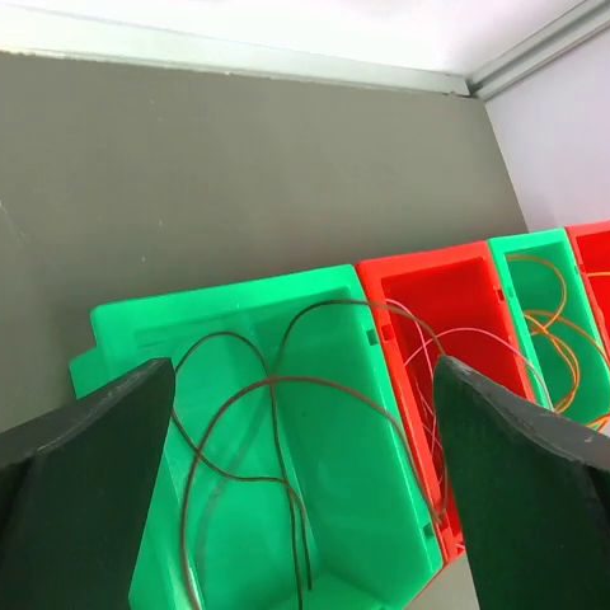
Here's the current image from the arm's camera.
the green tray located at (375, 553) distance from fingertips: 0.149 meters
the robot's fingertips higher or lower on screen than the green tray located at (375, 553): higher
